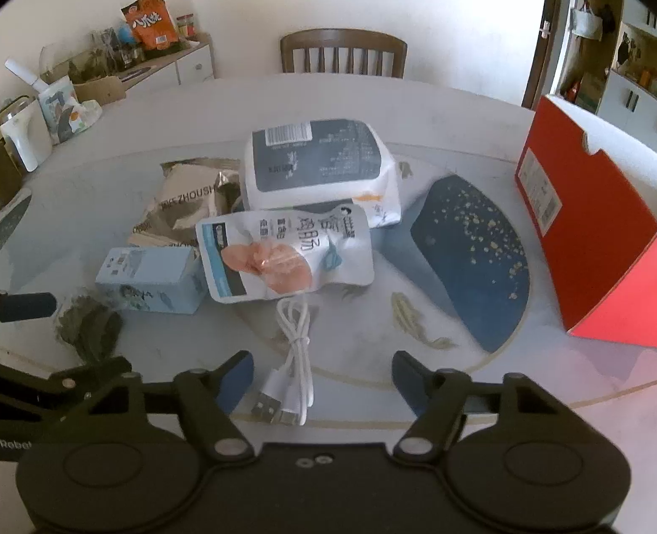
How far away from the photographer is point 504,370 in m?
0.162

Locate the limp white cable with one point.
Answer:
(295, 352)

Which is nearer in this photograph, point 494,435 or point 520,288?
point 494,435

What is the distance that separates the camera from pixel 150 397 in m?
0.074

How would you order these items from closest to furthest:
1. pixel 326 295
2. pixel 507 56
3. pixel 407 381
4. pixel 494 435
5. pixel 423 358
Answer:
pixel 494 435, pixel 407 381, pixel 423 358, pixel 326 295, pixel 507 56

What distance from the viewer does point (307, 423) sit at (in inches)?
5.75

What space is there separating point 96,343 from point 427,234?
0.816 feet

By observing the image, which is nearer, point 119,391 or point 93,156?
point 119,391

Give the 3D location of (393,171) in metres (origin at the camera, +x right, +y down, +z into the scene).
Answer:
(0.050, -0.074, 0.230)

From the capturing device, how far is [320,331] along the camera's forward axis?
0.597 ft

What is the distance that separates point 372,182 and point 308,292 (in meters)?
0.097

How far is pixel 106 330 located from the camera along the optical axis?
0.538 feet

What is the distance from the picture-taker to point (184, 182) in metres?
0.212

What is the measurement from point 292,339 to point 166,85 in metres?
0.935

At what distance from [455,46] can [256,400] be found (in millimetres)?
1310

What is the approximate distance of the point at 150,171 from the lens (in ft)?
1.004

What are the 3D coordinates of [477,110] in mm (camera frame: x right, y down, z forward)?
(253, -271, 443)

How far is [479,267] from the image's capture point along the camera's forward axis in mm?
216
